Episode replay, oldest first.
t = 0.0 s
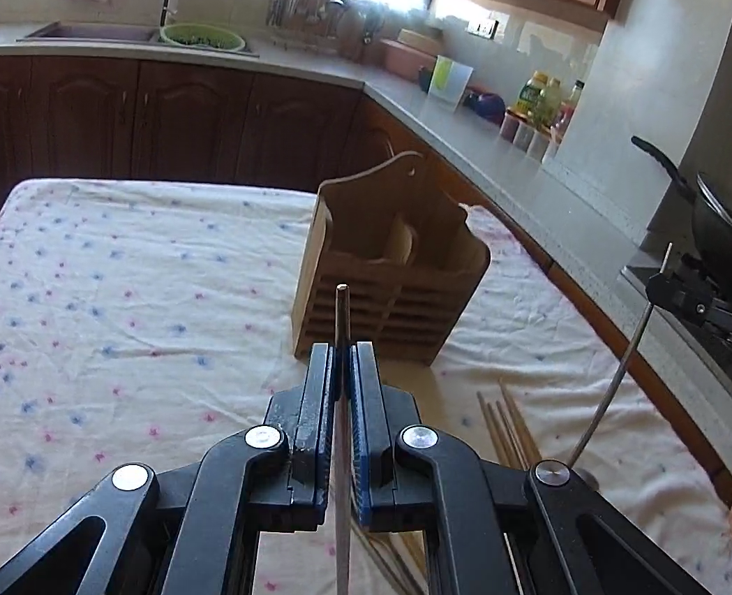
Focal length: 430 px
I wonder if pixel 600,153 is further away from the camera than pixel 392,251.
yep
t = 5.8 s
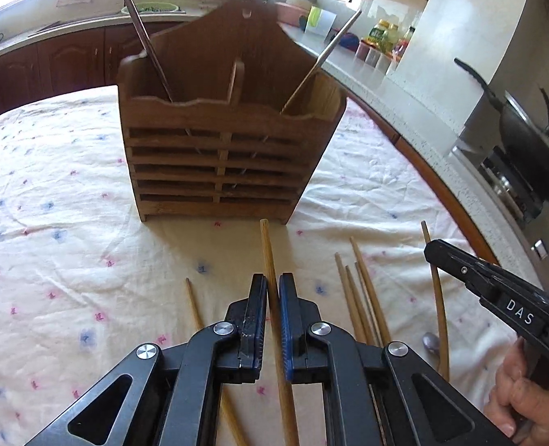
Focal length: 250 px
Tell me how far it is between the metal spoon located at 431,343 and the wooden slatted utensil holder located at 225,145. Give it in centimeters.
26.2
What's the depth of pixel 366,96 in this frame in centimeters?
50.6
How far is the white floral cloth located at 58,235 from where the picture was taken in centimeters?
16.2
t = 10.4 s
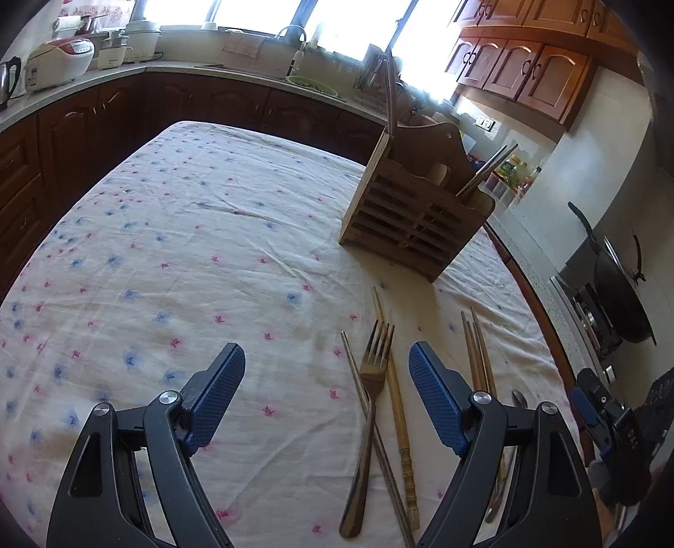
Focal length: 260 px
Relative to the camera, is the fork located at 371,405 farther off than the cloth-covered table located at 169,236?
nope
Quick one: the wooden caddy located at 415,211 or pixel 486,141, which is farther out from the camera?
pixel 486,141
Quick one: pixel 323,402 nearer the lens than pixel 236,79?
yep
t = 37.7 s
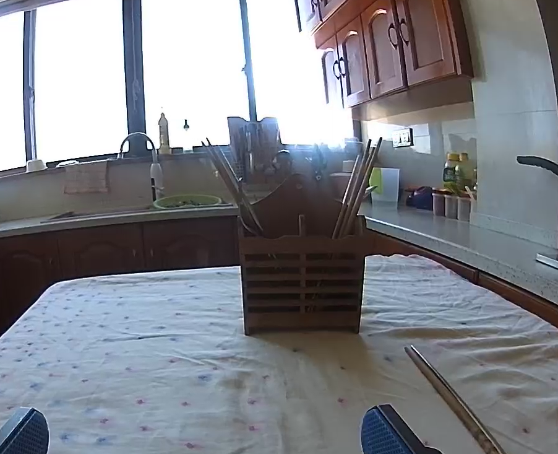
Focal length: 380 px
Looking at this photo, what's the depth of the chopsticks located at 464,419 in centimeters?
26.1
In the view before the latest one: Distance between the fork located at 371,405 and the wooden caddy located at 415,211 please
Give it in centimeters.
20.2
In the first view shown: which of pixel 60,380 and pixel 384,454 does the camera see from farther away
pixel 60,380
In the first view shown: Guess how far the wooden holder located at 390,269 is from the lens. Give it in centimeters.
34.3
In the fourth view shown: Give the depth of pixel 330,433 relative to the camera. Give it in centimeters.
25.3
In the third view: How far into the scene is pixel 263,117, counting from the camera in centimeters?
107.0
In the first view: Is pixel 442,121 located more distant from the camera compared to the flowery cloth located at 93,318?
yep
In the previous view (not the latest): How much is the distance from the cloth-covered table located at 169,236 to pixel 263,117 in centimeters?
113.6
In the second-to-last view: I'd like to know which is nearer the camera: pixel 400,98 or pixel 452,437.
pixel 452,437
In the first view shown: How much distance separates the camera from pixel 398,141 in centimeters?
111.0
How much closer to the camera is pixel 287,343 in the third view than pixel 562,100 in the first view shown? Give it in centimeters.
97.8
